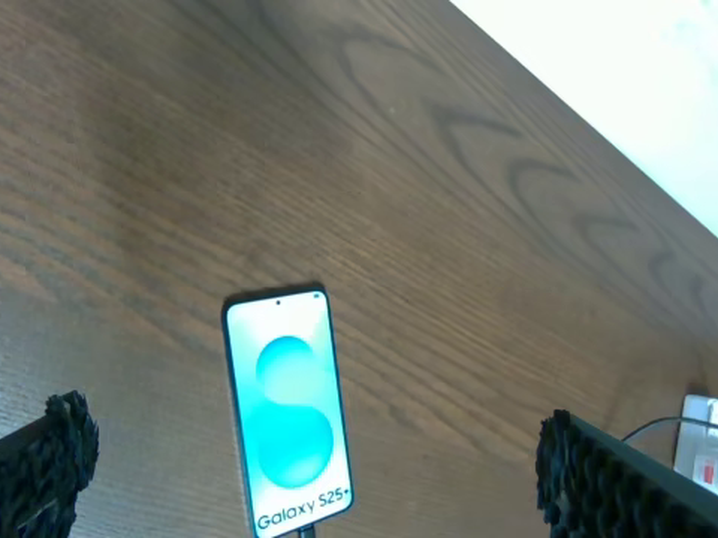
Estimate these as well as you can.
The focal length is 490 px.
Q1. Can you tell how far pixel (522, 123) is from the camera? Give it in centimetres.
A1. 47.1 cm.

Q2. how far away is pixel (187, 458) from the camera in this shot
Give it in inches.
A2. 11.5 in.

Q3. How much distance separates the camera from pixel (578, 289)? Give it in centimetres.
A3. 50.4 cm.

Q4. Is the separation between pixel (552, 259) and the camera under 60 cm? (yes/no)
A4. Yes.

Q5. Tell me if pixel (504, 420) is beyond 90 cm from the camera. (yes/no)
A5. No.

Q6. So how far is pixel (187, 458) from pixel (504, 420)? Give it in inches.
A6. 10.9 in.

